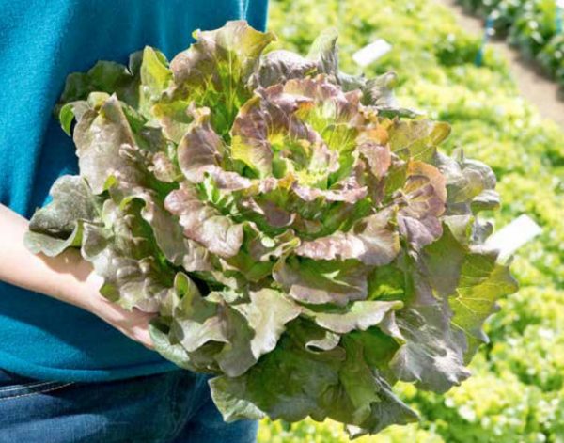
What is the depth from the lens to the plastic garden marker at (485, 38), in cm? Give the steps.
Edge pixels: (493, 11), (478, 66)
Physical size across the line of sight ≈ 40.0 cm
Apparent size = √((493 - 478)² + (66 - 11)²) = 57 px
Focal length ≈ 1010 px
Depth = focal length × physical size / apparent size = 1010 × 40.0 / 57 = 708.8 cm
